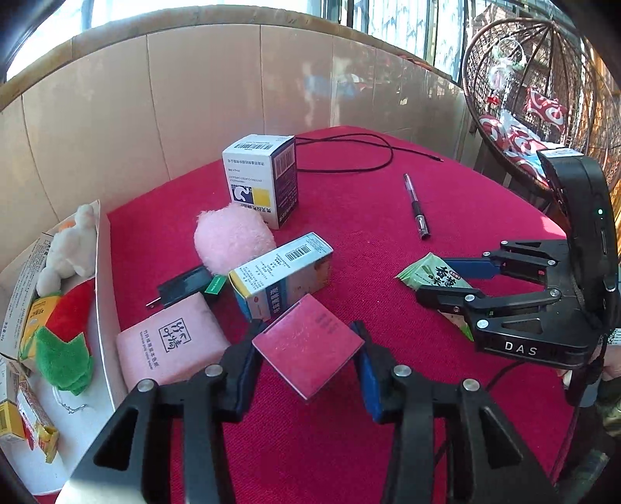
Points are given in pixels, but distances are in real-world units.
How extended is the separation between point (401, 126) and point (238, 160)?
2.780ft

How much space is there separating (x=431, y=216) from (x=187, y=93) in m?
0.383

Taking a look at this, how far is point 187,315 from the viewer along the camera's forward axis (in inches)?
5.14

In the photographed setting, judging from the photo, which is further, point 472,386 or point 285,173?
point 285,173

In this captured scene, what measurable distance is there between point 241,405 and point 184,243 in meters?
0.191

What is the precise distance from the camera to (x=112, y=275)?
0.597ft

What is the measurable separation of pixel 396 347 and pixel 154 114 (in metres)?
0.400

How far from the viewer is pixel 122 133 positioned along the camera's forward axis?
0.220 meters

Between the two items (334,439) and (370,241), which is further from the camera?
(370,241)

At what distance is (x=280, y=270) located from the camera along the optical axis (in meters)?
0.147

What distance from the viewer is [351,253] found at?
0.210 meters

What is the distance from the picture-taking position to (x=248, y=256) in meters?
0.158

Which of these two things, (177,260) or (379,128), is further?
(379,128)

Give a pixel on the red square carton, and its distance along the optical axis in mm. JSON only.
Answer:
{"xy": [308, 344], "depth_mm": 90}

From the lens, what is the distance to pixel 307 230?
23.2 cm

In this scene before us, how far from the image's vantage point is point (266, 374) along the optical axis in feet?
0.444

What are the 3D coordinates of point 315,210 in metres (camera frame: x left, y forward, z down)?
(-0.009, 0.256, -0.057)

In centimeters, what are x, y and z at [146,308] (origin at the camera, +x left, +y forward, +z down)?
(13.2, 16.1, 3.7)
